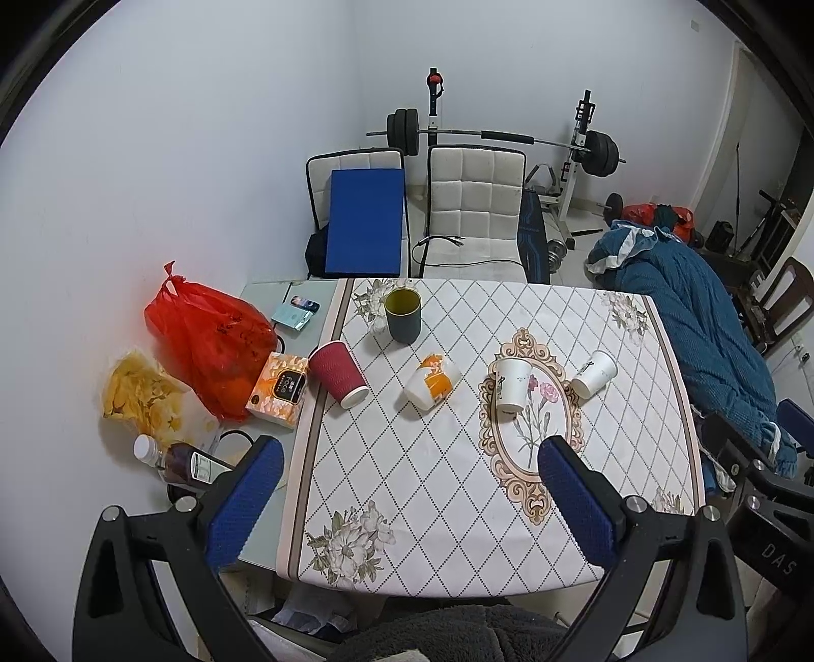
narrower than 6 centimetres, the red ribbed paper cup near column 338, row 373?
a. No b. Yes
a
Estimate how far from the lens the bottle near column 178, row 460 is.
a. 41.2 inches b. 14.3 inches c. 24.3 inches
b
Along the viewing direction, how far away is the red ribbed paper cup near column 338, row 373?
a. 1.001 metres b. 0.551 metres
b
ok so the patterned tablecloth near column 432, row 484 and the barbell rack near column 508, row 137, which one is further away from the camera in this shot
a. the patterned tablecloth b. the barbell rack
b
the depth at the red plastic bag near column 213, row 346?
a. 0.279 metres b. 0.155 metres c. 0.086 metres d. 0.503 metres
d
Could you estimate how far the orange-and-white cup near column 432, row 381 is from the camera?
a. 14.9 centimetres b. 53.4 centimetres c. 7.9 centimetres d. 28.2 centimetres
b
